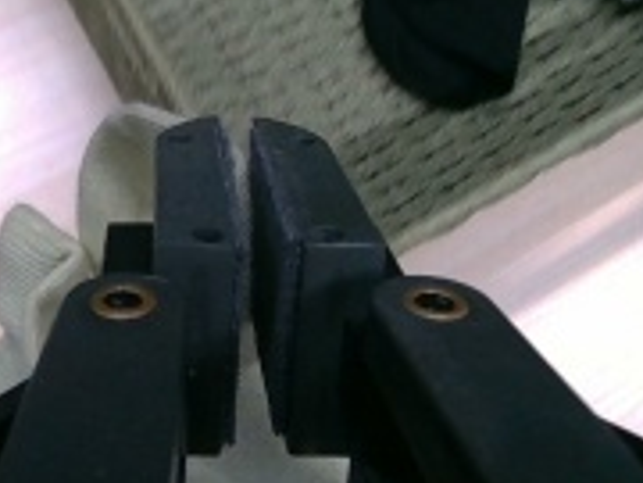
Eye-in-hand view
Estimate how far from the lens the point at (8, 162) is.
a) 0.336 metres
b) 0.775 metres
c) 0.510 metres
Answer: a)
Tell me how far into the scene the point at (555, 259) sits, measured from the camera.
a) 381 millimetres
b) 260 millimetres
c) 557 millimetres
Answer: a)
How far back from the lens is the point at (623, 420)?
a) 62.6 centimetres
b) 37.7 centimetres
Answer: b)
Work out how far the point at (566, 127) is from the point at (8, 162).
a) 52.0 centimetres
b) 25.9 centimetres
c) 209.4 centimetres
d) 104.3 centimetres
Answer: b)
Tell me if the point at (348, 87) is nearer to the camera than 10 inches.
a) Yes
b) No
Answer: b)
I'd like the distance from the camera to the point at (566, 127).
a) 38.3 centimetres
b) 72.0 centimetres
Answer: a)
